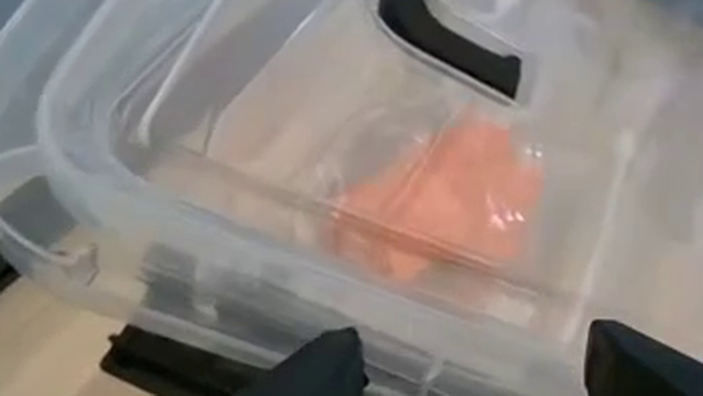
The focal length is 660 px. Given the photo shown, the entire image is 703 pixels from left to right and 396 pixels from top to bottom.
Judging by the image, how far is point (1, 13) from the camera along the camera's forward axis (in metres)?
1.476

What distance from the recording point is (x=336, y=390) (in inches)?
3.23

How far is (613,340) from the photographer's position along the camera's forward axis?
90 millimetres

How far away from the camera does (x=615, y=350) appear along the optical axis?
0.285 feet

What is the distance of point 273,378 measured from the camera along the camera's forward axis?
0.265 ft

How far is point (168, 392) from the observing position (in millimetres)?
259

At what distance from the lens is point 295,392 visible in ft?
0.249

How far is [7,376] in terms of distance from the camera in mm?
253
